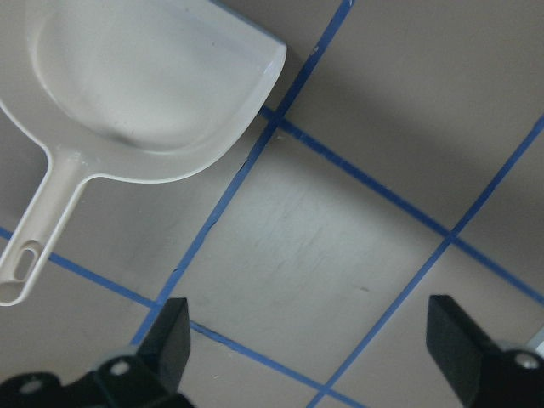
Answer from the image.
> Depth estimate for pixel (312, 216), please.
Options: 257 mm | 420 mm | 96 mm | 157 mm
420 mm
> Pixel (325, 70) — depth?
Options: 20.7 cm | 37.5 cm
37.5 cm
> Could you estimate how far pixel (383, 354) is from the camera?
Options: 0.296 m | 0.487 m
0.487 m
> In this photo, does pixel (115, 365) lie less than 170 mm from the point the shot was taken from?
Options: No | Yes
Yes
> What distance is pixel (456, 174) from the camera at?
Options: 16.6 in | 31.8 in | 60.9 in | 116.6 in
16.6 in
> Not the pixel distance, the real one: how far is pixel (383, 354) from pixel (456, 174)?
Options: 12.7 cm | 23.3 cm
23.3 cm
